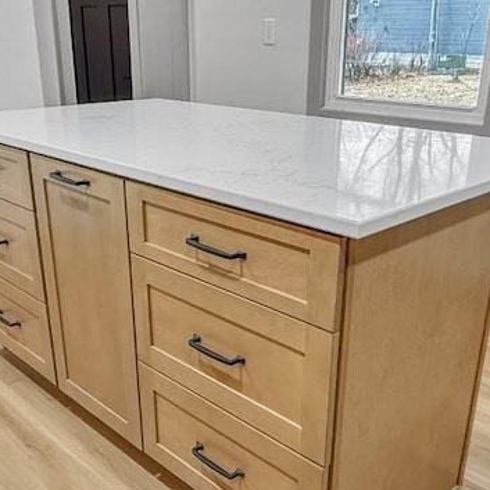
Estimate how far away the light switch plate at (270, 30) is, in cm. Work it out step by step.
Edges: (269, 17), (269, 46)
Real span ≈ 14.3 cm
Span in the image = 46 − 17 = 29 px
Focal length ≈ 620 px
Depth = focal length × real span ÷ span in the image = 620 × 14.3 ÷ 29 = 305.7 cm
